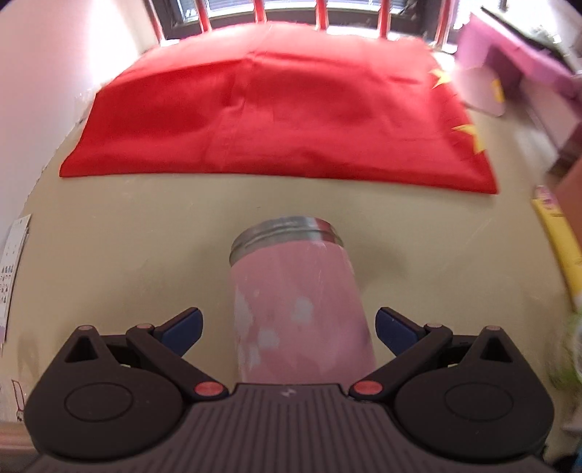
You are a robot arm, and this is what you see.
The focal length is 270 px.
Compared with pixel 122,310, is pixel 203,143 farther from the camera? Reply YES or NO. YES
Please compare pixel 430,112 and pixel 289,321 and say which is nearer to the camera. pixel 289,321
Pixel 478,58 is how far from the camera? 12.1 inches
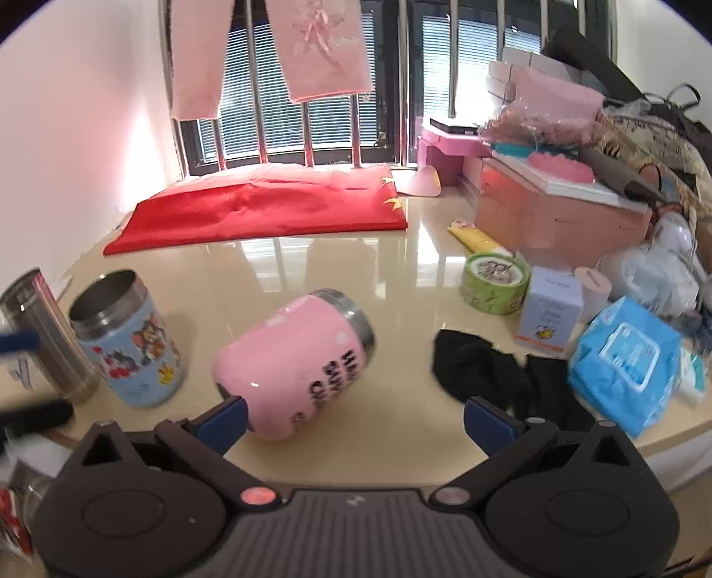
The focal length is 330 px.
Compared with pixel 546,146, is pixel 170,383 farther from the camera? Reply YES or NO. NO
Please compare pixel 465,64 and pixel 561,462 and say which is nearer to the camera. pixel 561,462
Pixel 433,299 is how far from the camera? 15.1 inches
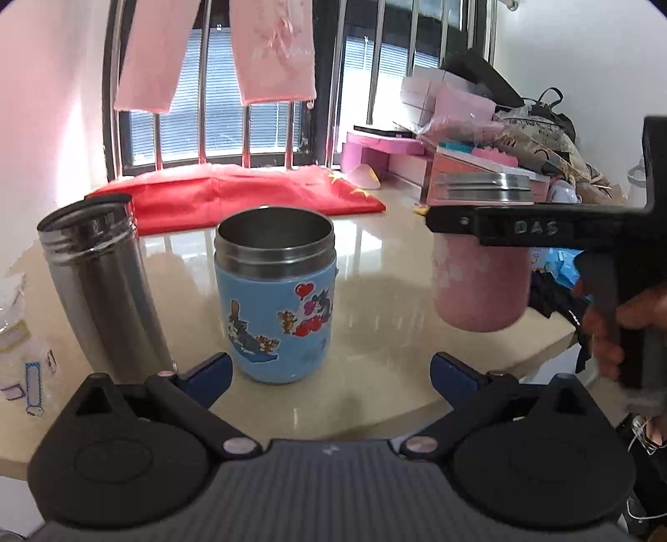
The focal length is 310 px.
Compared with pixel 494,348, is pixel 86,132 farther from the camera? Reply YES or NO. YES
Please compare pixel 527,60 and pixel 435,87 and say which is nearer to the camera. pixel 435,87
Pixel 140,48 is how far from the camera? 19.1 inches
